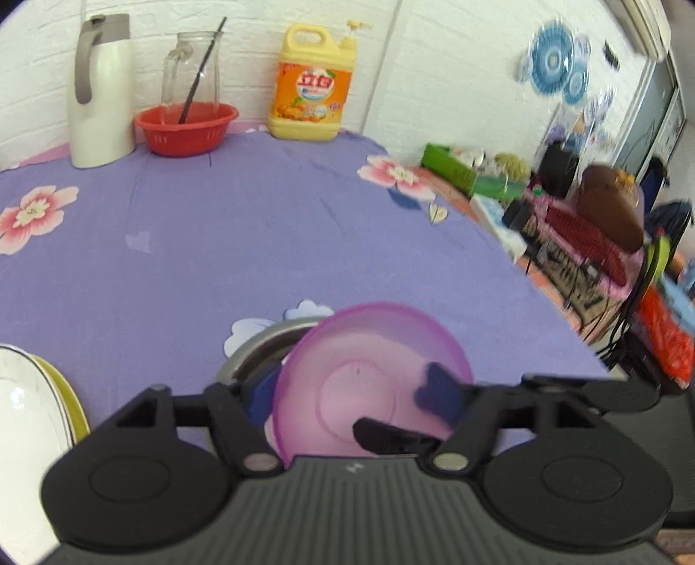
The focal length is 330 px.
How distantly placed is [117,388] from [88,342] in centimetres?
5.3

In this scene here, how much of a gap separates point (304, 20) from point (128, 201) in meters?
0.498

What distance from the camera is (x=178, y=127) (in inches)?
14.70

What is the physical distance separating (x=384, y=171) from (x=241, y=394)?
1.693 ft

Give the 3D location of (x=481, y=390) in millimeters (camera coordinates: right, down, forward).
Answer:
(41, 34, 100)

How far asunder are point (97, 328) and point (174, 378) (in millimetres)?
88

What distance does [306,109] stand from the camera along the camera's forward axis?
0.537 m

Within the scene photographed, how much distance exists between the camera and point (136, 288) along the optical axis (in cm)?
23.7

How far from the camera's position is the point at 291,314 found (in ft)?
0.873

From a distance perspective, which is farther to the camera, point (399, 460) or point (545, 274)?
point (545, 274)

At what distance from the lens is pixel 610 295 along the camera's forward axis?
65.6cm

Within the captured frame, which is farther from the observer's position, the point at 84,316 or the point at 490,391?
the point at 84,316

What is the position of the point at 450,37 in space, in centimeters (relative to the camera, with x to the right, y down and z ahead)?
(23.7, -65.3, 62.5)

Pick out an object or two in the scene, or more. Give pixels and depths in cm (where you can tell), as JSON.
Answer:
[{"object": "translucent purple bowl", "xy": [369, 348]}, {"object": "steel bowl", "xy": [256, 348], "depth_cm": 18.4}, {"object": "white plate", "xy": [26, 413]}]

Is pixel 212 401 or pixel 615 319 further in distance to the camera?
pixel 615 319

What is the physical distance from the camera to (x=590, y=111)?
3.428 feet

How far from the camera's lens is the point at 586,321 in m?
0.543

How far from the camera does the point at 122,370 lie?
0.183 meters
